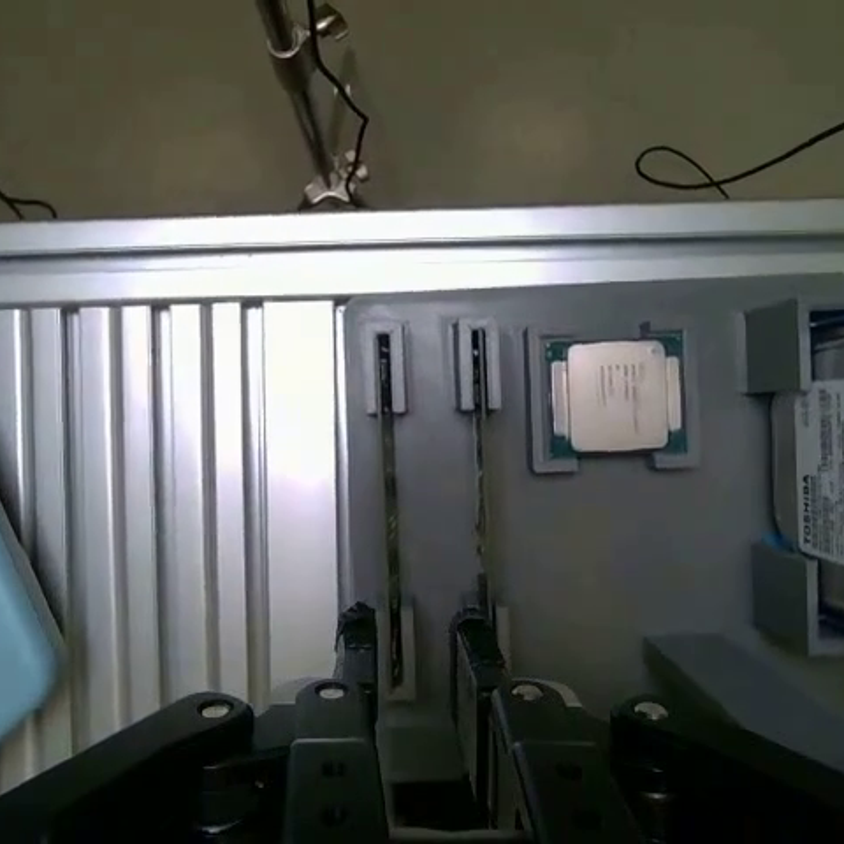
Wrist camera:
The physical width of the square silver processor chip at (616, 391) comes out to 1.9 inches.
